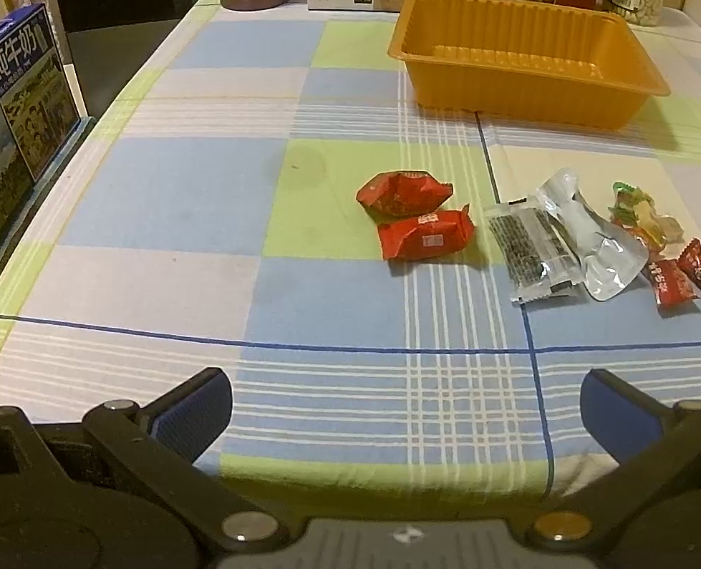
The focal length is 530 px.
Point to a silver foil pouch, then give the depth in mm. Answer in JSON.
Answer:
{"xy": [593, 237], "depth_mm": 352}

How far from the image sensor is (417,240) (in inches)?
13.90

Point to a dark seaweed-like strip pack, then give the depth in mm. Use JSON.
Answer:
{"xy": [524, 251], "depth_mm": 346}

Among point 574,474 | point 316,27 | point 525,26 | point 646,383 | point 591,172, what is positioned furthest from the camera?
point 316,27

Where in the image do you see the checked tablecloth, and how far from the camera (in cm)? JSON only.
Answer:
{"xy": [205, 247], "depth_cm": 38.0}

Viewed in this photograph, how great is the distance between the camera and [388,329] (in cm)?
33.1

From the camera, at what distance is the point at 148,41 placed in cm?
94.5

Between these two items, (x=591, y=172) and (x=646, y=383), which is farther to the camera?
(x=591, y=172)

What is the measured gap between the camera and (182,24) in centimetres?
67.0

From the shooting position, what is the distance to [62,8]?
884 millimetres

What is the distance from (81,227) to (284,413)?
23.9 cm

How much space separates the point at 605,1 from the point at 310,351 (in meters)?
0.768

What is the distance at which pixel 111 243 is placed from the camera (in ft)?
1.260

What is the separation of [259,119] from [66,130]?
69.6 centimetres

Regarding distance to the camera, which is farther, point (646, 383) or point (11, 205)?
point (11, 205)

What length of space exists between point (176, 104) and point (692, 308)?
51.1 centimetres

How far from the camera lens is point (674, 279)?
1.067ft

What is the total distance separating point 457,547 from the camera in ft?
0.192

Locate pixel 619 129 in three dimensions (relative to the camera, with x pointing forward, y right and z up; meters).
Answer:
(0.482, 0.272, 0.156)

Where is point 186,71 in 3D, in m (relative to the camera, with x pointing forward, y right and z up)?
(0.569, -0.195, 0.242)

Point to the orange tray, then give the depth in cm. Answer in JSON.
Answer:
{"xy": [629, 36], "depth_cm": 50.3}
